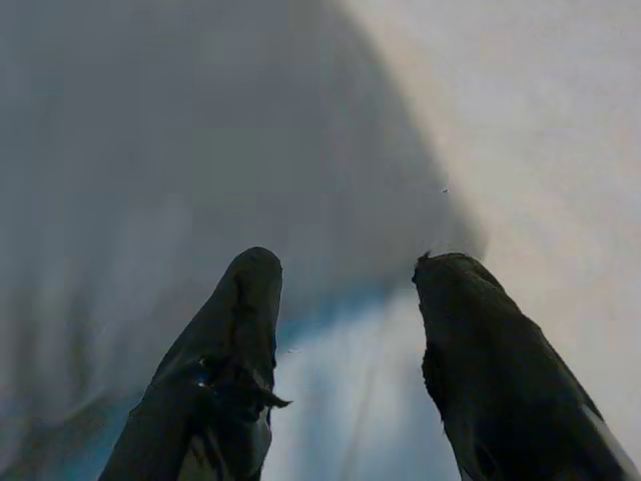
**does the point at (560, 261) sit closer to the lens than the point at (162, 377) does
(A) Yes (B) No**
B

**what depth is the point at (565, 202) at
(A) 0.358 metres (B) 0.147 metres (C) 0.229 metres**
C

**What's the spatial distance between the point at (442, 36) and the point at (560, 261)?
(A) 0.227 metres (B) 0.379 metres**
A

**Camera-to-point at (442, 36) range?
(A) 1.025 metres (B) 0.494 metres (C) 0.343 metres (D) 0.712 metres**
C

**Answer this for the image: the point at (496, 161) closer to the camera than the point at (575, 312)?
(A) Yes (B) No**
B

**Could you work out the distance between the point at (496, 161) and the point at (162, 377)?
(A) 0.241 metres (B) 0.477 metres (C) 0.121 metres (D) 0.947 metres**
A

**0.1 metres: is the point at (108, 345) farther than that from the camera?
(A) Yes (B) No**
A

**Give an estimate of the distance between the point at (565, 202) and the point at (575, 312).
(A) 0.242 metres (B) 0.129 metres (C) 0.069 metres**
C

